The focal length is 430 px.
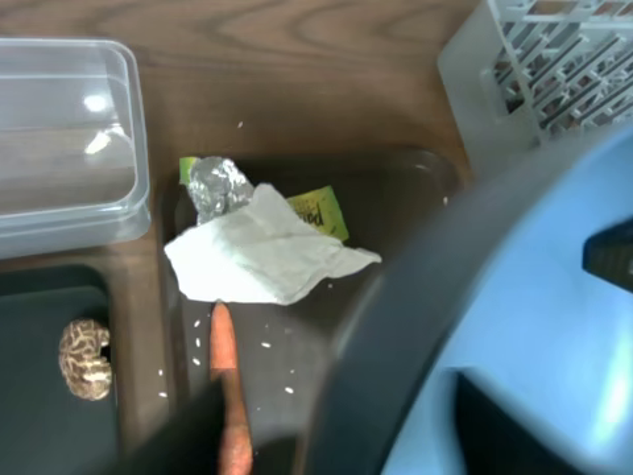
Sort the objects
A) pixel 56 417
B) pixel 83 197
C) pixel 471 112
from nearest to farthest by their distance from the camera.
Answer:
pixel 56 417 → pixel 83 197 → pixel 471 112

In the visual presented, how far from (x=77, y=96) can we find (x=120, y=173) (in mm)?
68

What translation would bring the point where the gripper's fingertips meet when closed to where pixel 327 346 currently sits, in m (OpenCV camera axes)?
(0.006, 0.062, 0.282)

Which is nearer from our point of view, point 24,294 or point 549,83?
point 24,294

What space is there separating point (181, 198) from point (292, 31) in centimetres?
22.8

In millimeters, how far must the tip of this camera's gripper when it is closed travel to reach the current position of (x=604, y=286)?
147

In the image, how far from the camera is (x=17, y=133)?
1.243 ft

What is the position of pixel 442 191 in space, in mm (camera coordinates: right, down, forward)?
(134, -48, 447)

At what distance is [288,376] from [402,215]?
19.0 cm

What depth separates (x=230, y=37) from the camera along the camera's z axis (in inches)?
17.77

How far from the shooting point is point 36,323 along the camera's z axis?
33.9 cm

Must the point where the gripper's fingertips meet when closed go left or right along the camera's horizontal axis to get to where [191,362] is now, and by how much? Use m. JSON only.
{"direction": "left", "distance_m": 0.105}

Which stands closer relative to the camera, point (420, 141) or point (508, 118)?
point (508, 118)

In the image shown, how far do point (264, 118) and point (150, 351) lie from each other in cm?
24.0

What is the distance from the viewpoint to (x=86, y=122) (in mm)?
389

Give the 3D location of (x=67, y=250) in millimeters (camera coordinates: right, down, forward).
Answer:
(-202, 10, 359)

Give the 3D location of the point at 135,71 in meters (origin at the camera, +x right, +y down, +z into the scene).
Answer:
(-0.129, -0.118, 0.313)

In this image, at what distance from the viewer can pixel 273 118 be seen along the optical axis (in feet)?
1.43

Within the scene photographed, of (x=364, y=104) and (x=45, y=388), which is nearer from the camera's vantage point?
(x=45, y=388)

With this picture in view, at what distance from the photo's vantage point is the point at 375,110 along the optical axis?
0.46 metres

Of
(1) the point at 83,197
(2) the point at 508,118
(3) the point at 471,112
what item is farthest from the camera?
(3) the point at 471,112

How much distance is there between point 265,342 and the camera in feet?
1.21

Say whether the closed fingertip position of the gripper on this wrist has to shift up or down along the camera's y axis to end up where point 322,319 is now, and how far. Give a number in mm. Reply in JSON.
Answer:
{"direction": "down", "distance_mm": 39}

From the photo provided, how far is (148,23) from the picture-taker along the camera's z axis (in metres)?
0.44

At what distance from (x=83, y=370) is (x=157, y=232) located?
0.12 meters

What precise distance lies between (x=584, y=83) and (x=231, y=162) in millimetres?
417

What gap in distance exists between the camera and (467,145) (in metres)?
0.47
